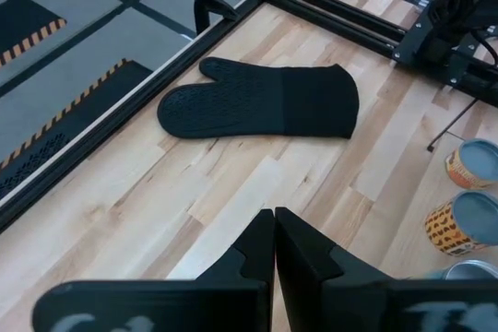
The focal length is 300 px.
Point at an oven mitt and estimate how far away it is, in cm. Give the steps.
Position in the image: (262, 100)
Opposite edges: (163, 97), (358, 97)
Size in pixels = 358 - 163 = 195 px
True size ≈ 33.3 cm
Distance from the camera = focal length * true size / size in pixels = 300 * 33.3 / 195 = 51.2 cm
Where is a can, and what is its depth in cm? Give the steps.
Position in the image: (477, 164)
Opposite edges: (466, 141), (487, 186)
Size in pixels = sqrt((487 - 466)^2 + (186 - 141)^2) = 50 px
True size ≈ 6.4 cm
Distance from the camera = focal length * true size / size in pixels = 300 * 6.4 / 50 = 38.4 cm
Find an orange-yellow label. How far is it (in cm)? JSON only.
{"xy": [467, 180], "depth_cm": 39.4}
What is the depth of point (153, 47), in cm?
188.1
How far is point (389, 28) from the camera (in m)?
0.60
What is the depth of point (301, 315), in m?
0.07
